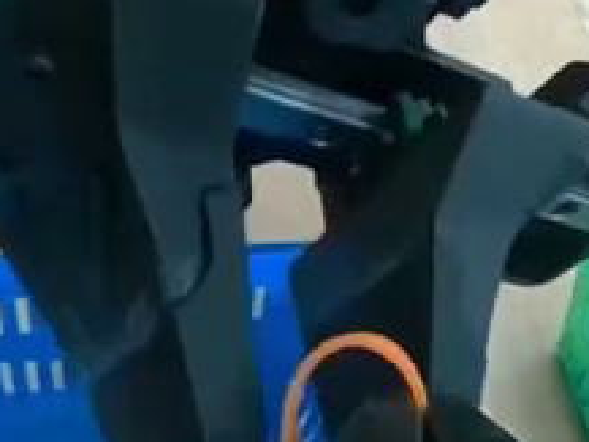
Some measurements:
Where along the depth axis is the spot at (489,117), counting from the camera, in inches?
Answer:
5.4
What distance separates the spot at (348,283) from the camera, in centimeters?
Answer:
14.9
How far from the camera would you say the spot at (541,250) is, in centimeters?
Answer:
20.1
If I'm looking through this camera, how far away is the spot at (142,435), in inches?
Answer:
4.4
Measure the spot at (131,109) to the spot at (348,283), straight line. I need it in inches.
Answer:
2.1
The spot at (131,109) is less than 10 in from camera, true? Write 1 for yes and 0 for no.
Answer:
1
